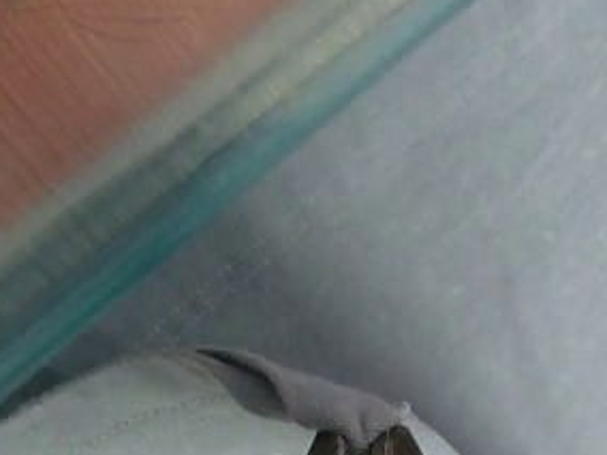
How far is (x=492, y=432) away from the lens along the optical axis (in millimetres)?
274

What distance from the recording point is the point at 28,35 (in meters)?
0.161

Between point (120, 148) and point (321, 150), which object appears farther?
point (321, 150)

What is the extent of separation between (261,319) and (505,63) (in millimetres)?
94

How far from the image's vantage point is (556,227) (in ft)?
0.846

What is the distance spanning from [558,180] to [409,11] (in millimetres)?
79

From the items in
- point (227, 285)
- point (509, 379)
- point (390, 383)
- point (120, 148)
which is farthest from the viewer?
point (509, 379)

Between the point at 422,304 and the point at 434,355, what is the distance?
2.0cm

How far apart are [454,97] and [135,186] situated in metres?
0.087

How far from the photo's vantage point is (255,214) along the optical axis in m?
0.199

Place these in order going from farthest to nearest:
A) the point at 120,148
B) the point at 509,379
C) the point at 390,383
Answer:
the point at 509,379
the point at 390,383
the point at 120,148

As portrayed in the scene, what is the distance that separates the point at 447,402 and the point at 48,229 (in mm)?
137

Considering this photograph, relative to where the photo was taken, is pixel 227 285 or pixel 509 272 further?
pixel 509 272

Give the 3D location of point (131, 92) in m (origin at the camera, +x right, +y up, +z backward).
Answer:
(-0.033, 0.026, -0.174)

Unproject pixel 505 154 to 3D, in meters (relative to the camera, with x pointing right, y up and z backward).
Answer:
(0.057, 0.020, -0.236)

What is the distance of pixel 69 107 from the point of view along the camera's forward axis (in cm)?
16.8

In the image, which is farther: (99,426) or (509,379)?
(509,379)

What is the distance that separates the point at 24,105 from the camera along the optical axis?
0.164 m

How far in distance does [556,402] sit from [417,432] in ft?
0.233

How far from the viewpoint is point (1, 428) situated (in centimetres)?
17.9

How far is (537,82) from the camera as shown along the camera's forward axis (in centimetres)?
23.4

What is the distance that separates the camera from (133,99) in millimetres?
175

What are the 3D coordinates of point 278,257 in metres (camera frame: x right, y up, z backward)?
(-0.006, -0.008, -0.205)
